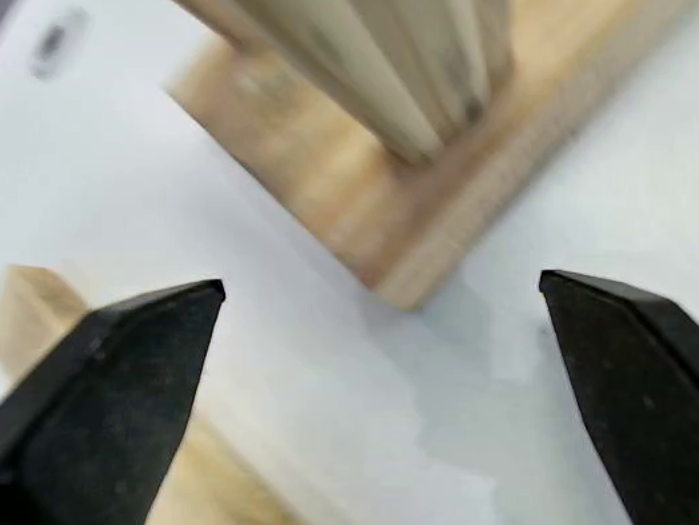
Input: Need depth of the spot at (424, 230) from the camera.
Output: Approximately 105 mm
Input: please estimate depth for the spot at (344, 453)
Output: Approximately 119 mm
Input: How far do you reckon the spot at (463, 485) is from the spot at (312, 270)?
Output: Approximately 79 mm
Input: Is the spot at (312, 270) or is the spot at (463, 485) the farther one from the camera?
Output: The spot at (312, 270)
